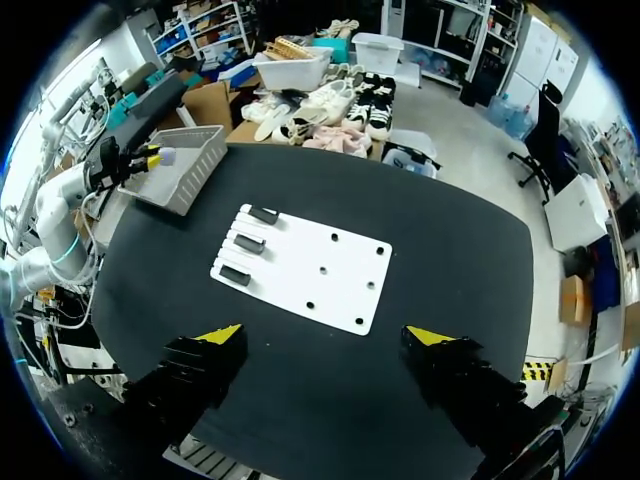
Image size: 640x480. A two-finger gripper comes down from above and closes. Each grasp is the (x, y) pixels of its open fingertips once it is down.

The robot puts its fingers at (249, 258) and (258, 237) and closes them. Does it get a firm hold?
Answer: Yes

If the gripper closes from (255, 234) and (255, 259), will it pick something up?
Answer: Yes

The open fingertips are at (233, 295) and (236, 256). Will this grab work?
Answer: Yes

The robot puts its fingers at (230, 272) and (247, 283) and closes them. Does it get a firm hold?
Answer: No

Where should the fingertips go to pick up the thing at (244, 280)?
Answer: [[234, 288], [243, 266]]

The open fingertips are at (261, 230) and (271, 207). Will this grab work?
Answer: Yes

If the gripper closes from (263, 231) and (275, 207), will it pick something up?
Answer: Yes

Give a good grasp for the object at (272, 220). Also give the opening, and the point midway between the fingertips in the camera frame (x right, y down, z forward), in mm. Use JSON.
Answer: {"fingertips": [[261, 228], [271, 209]], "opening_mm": 41, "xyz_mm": [-106, -60, 377]}

